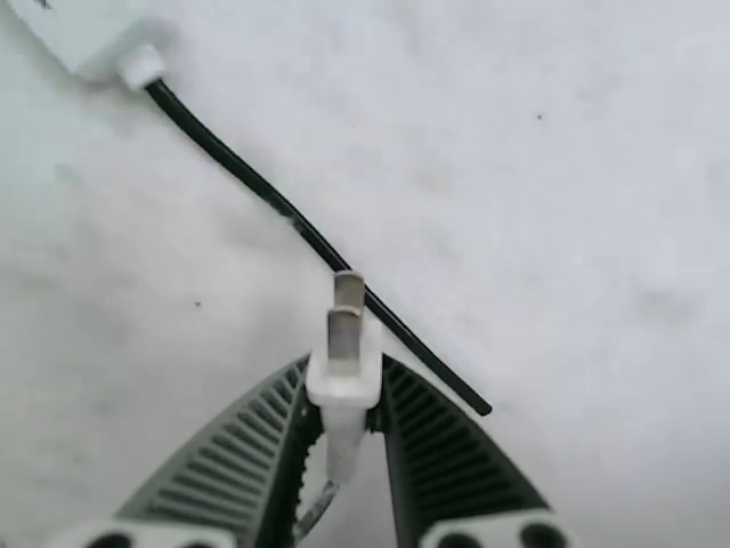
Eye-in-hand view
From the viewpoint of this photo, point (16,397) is 166 millimetres away.
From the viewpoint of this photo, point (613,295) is 140 millimetres away.
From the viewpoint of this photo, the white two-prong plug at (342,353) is 113 millimetres away.
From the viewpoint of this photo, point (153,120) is 131 millimetres away.
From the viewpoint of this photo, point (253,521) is 81 millimetres away.
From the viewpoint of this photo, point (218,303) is 148 millimetres away.
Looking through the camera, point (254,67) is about 124 millimetres away.
